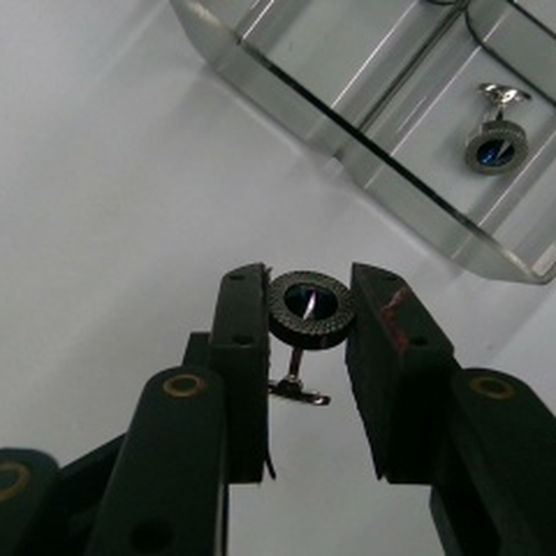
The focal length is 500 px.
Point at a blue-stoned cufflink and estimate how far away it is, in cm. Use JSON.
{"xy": [496, 151], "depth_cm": 15.2}
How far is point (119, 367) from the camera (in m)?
0.172
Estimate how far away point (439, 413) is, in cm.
7.3
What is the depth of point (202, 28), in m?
0.135
